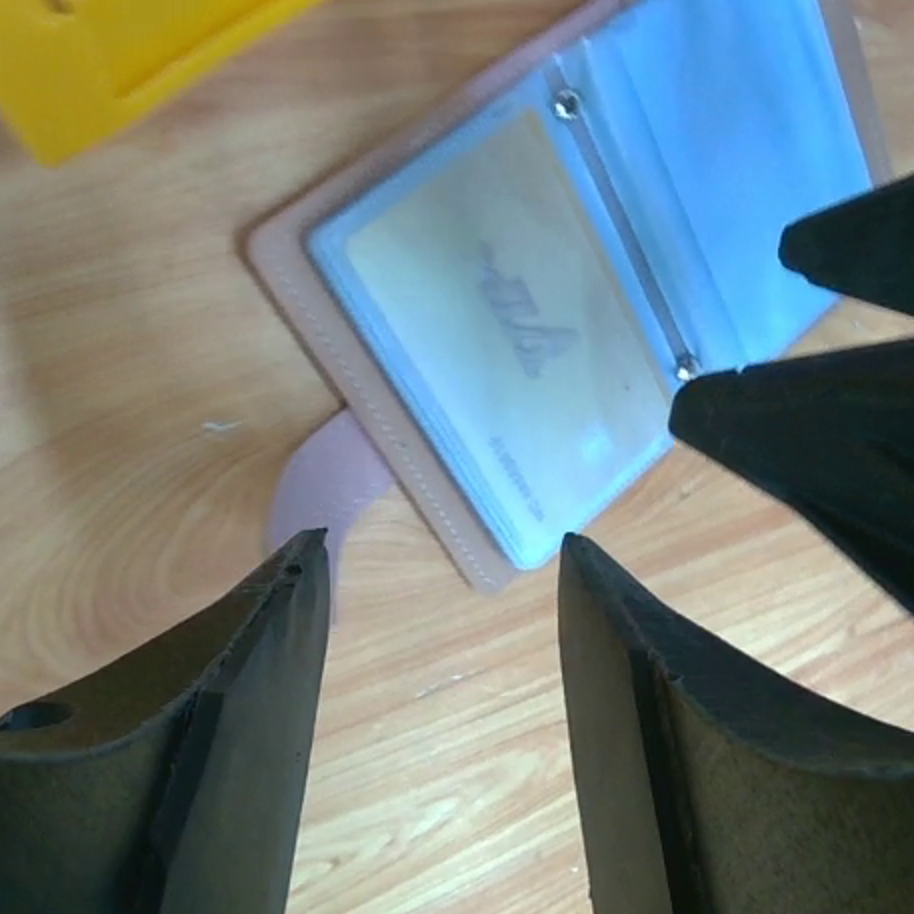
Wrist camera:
the yellow bin near x=83, y=35 lateral offset:
Left 48 millimeters
the yellow bin near x=83, y=35 distance along gripper axis:
35 millimeters
